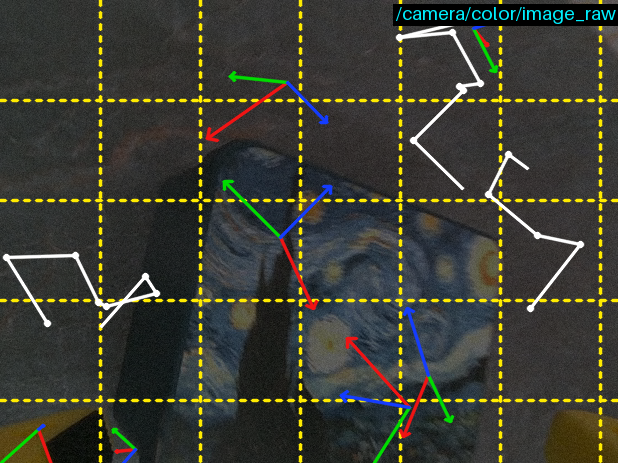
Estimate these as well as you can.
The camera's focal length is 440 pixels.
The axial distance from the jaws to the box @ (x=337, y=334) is seventy-nine millimetres.
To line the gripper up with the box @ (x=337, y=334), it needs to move four millimetres to the right.
